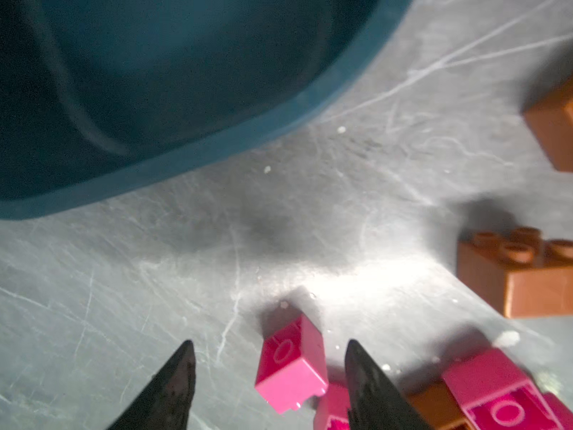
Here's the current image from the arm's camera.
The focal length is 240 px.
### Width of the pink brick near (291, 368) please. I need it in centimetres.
Around 4.0cm

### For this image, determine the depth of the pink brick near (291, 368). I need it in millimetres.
Around 111mm

